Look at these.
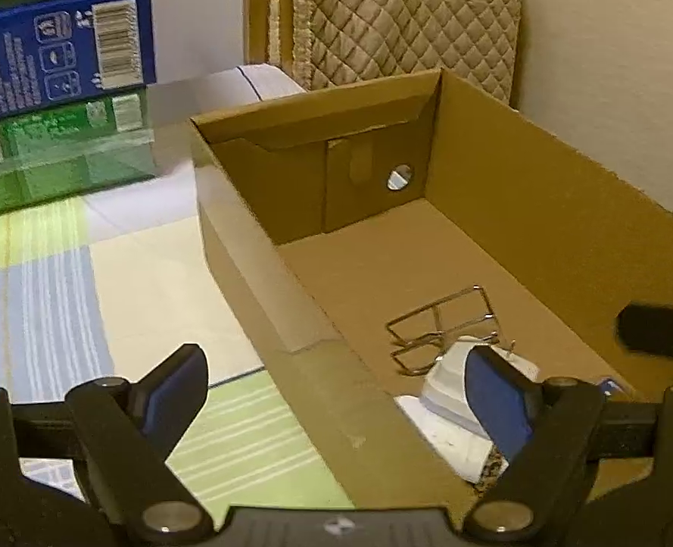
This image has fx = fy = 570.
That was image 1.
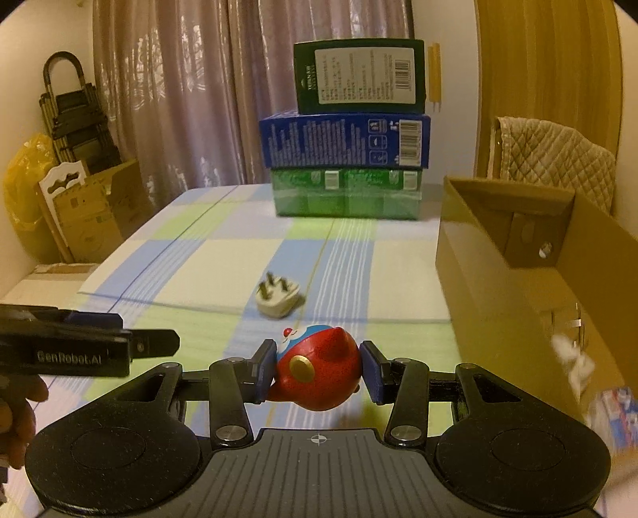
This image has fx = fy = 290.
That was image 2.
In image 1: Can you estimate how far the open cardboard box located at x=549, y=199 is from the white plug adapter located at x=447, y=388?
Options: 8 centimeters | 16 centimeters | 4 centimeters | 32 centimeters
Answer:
16 centimeters
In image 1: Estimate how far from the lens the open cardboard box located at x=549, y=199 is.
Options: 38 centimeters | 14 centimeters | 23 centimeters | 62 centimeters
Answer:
38 centimeters
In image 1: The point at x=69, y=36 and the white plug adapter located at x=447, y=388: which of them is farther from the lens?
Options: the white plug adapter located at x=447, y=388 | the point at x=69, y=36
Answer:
the point at x=69, y=36
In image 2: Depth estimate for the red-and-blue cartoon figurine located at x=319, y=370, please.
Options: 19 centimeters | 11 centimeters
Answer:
11 centimeters
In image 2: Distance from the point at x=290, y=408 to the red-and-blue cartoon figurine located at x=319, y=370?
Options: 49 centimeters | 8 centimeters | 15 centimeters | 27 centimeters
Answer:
15 centimeters
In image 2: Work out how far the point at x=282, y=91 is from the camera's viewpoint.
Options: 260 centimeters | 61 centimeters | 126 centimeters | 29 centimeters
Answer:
126 centimeters
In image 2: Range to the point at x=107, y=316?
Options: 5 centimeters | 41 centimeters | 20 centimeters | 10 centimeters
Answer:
20 centimeters
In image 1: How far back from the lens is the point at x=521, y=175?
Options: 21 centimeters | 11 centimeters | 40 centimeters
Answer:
40 centimeters
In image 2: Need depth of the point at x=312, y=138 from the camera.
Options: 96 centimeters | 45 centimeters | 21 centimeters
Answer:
45 centimeters
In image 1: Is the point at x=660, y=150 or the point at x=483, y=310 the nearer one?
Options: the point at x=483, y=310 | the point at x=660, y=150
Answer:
the point at x=483, y=310
